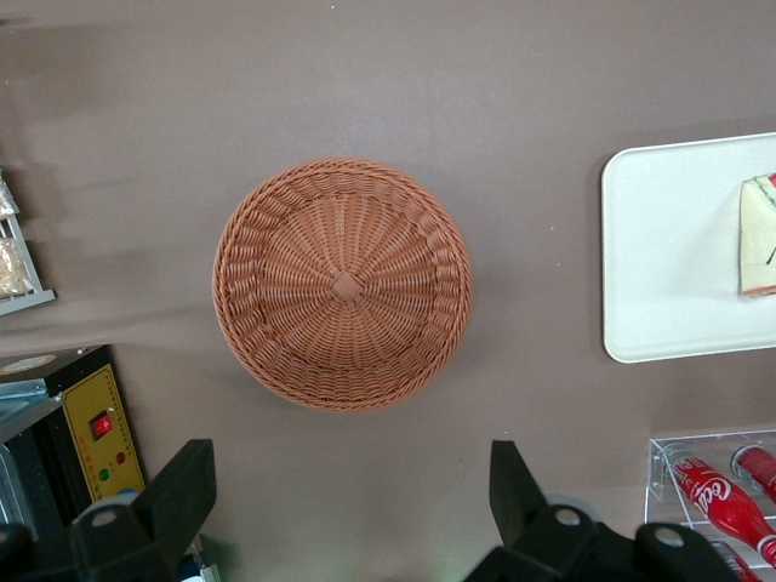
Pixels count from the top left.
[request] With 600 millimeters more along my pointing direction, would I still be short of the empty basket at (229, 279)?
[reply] Nope
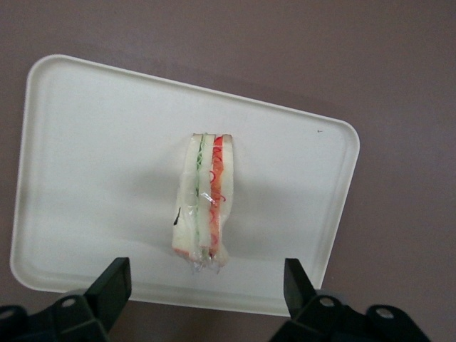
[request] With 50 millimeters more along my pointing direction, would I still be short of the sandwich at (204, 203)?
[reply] Yep
